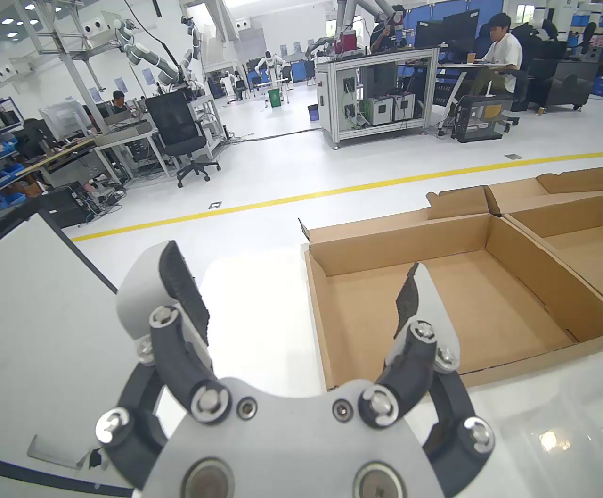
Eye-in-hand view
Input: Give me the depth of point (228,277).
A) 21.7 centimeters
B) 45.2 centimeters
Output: B
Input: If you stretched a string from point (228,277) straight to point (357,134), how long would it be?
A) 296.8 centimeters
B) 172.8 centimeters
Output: A
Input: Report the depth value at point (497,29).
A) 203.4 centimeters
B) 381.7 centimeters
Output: A
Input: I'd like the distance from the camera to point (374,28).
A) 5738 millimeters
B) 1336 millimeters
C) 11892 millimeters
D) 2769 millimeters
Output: D
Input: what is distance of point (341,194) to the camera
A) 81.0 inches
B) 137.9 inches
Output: A
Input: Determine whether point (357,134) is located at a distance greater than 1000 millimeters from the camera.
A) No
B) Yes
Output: B
